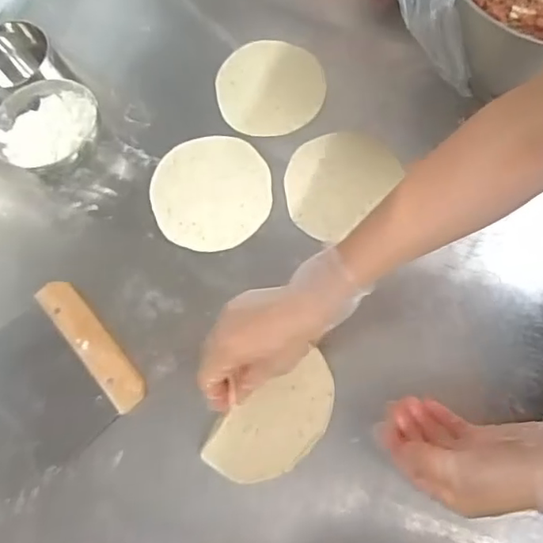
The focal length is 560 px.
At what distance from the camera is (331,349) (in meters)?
0.577

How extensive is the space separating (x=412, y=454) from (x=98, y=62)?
2.272 ft

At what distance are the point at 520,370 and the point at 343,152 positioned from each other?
295 millimetres

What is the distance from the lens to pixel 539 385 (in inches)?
20.84

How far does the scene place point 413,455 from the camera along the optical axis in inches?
17.29

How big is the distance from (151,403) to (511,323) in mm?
356

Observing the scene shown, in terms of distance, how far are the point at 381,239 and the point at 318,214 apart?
0.189 metres

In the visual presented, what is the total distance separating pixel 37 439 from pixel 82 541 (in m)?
0.098

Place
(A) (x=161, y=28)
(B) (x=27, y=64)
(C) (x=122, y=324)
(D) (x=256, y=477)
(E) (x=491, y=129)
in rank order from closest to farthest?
(E) (x=491, y=129)
(D) (x=256, y=477)
(C) (x=122, y=324)
(B) (x=27, y=64)
(A) (x=161, y=28)

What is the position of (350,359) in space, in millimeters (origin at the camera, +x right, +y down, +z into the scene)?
(83, 84, 575)

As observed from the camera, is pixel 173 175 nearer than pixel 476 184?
No

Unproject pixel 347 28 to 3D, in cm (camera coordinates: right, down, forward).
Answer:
(13.8, -43.9, 93.9)

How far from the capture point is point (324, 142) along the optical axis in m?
0.627

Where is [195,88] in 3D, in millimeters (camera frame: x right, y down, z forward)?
(-118, -301, 900)

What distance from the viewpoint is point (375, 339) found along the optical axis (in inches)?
22.63

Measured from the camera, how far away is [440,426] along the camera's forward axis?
1.589 feet

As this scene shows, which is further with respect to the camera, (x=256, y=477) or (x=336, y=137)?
(x=336, y=137)

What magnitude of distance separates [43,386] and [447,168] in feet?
1.441

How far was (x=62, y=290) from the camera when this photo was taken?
0.603m

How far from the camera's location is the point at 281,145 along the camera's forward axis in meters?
0.639

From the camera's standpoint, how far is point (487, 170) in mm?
369

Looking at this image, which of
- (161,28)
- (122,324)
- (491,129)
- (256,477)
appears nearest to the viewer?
(491,129)
